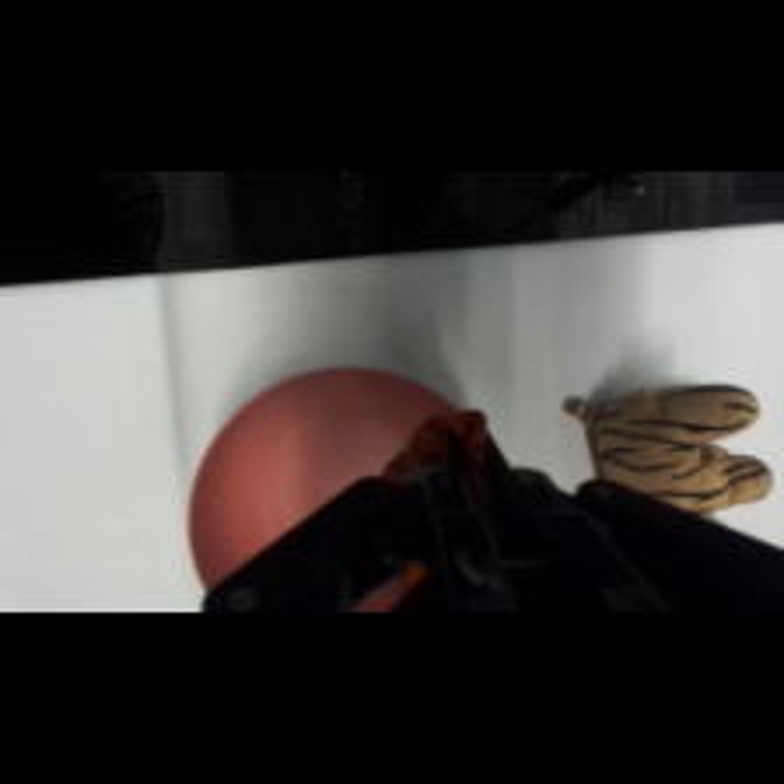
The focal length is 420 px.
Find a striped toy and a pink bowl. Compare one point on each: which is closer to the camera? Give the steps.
Striped toy: at (680, 446), depth: about 23.7 cm
Pink bowl: at (288, 474), depth: about 27.9 cm
Compare the depths: 23.7 < 27.9
Answer: striped toy
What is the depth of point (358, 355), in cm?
28.0
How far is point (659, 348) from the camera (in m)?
0.29
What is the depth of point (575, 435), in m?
0.29
